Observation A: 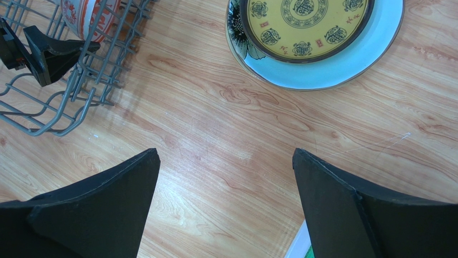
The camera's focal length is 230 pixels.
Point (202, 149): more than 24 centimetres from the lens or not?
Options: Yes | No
Yes
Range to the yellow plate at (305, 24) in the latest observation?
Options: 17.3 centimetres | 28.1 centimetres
28.1 centimetres
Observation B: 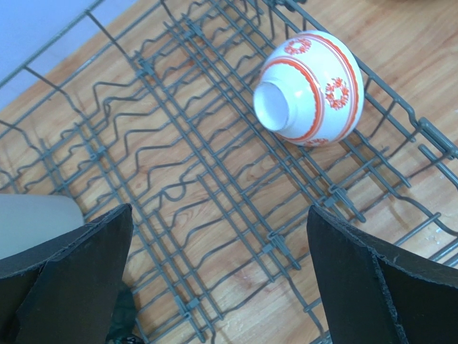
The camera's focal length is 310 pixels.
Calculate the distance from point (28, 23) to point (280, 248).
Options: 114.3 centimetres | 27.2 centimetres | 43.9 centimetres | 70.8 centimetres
43.9 centimetres
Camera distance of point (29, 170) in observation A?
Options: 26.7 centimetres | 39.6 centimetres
39.6 centimetres
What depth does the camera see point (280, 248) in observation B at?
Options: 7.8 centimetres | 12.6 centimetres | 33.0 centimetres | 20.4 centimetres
33.0 centimetres
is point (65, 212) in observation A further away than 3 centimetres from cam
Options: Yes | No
Yes
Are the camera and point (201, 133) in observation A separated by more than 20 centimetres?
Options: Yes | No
Yes
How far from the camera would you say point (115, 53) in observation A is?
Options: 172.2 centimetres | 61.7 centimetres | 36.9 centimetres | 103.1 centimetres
36.9 centimetres
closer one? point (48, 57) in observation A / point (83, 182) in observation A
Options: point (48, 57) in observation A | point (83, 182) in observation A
point (83, 182) in observation A
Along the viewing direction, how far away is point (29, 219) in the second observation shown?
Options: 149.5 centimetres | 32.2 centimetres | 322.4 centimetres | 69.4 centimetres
32.2 centimetres
